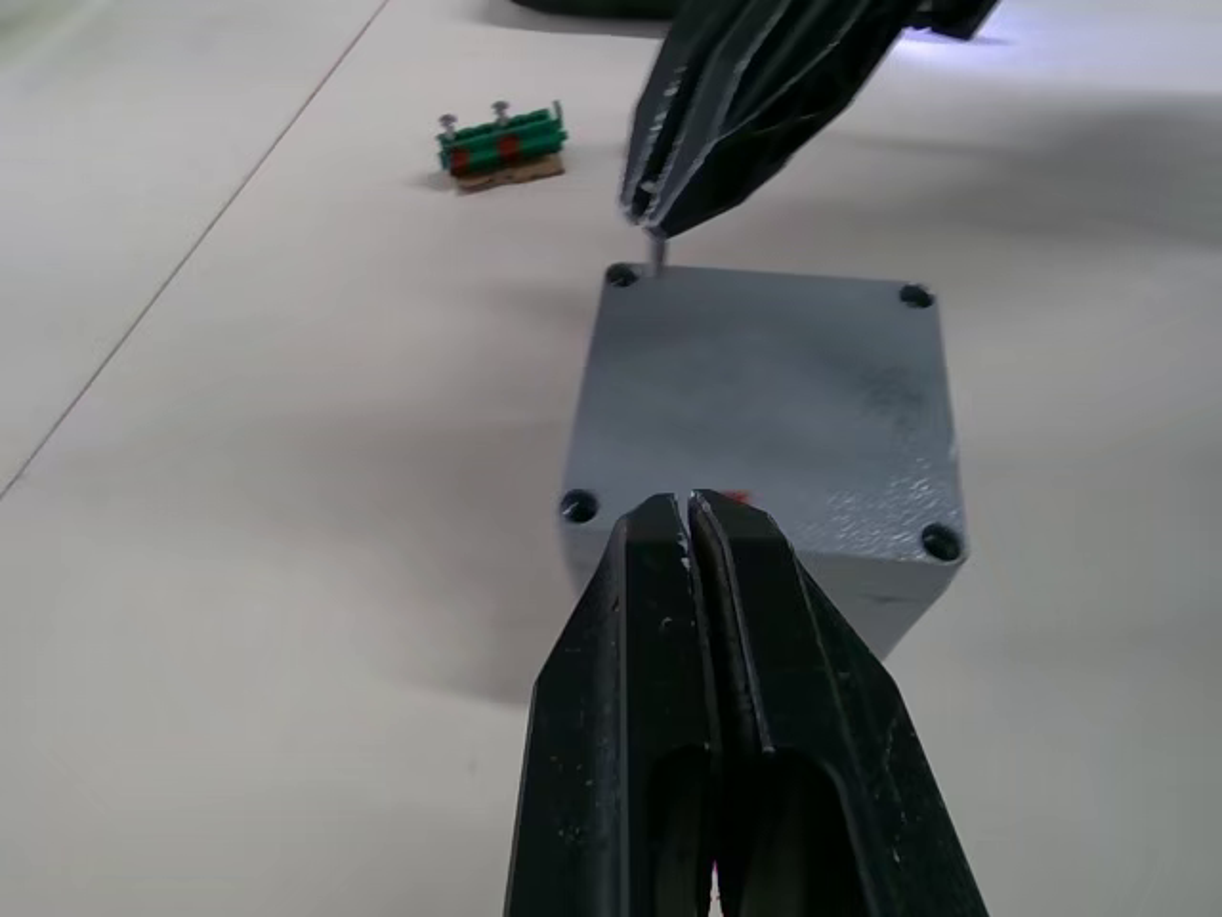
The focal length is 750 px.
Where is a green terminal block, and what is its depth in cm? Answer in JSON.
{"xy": [506, 151], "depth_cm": 28.9}
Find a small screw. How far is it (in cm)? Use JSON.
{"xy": [913, 295], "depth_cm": 16.5}
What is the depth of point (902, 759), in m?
0.059
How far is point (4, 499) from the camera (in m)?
0.228
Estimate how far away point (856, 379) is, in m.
0.150
